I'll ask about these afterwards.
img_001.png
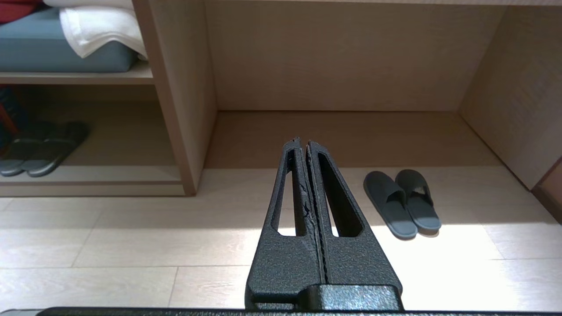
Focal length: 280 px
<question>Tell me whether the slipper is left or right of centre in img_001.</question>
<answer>right</answer>
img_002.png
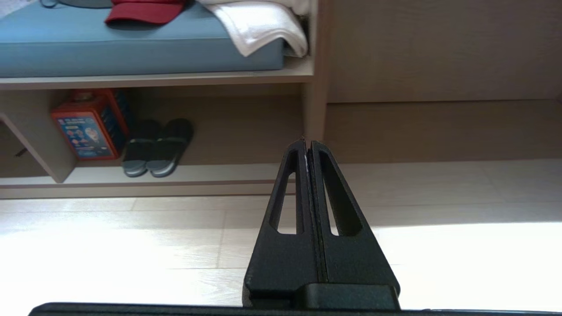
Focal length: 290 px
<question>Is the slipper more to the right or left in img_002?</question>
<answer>left</answer>
